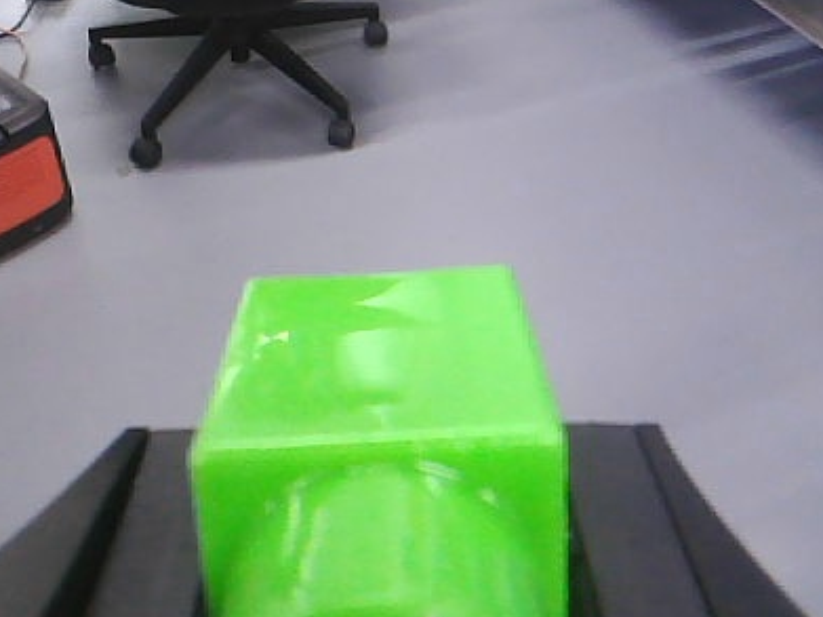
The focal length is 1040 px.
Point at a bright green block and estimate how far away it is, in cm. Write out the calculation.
Location: (382, 445)
Edge pixels: (199, 522), (565, 503)
Apparent span = sqrt((565 - 199)^2 + (522 - 503)^2) = 366 px
True span: about 3.3 cm
Distance from the camera = focal length * true span / apparent span = 1040 * 3.3 / 366 = 9.4 cm
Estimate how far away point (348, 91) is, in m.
2.114
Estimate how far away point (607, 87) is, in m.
2.104
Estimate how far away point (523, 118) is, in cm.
203.0
